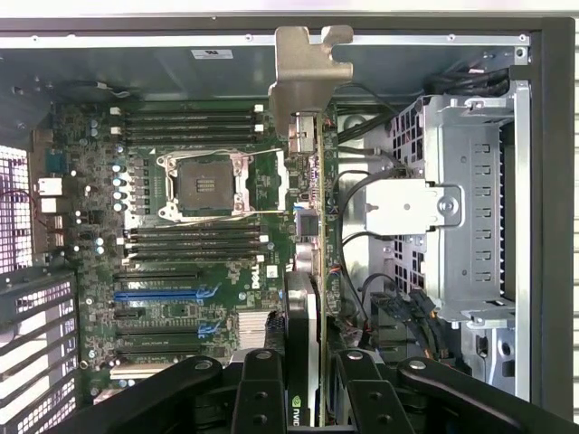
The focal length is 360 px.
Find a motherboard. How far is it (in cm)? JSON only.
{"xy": [187, 216], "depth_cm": 38.2}
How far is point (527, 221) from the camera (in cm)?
24.9
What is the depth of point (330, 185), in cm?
38.8
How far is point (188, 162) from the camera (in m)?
0.38
